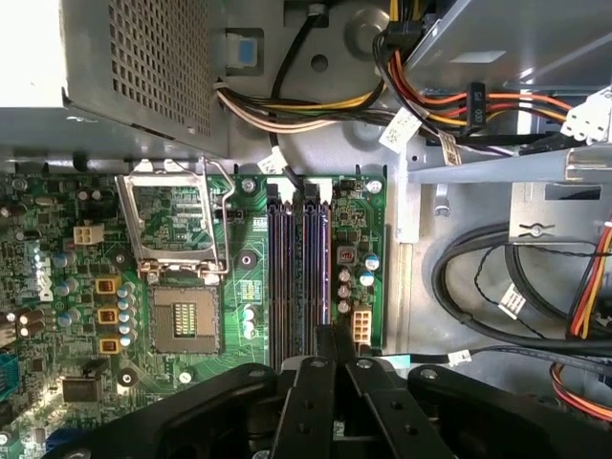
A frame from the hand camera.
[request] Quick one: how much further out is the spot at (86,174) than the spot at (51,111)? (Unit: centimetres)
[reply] Around 13.8 cm deeper.
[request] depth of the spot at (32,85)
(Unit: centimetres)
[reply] Maybe 7.3 cm.
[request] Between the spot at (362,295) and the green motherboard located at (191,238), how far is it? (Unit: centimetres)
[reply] Just about 10.5 cm.
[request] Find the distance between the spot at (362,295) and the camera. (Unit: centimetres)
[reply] 22.3 cm.
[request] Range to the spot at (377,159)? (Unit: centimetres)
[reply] Roughly 22.4 cm from the viewpoint.
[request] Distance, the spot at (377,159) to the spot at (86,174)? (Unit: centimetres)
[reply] About 16.9 cm, straight-line.
